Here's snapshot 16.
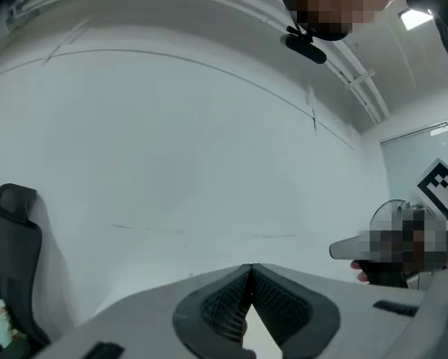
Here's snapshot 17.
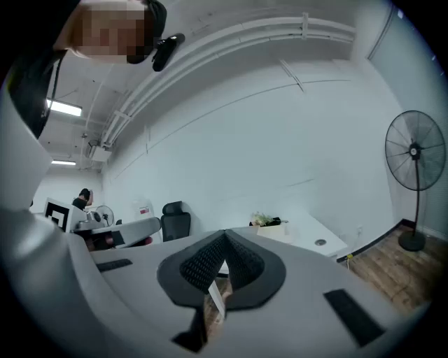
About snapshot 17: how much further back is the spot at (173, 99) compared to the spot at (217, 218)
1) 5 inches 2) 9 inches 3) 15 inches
3
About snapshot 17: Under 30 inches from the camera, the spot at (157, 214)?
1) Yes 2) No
2
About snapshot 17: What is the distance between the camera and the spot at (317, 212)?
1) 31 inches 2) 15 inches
1
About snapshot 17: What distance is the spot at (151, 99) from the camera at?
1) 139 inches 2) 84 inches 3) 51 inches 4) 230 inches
3
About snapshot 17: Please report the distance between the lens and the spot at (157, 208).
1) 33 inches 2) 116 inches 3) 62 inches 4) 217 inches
3
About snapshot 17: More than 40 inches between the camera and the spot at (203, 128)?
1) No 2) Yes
2
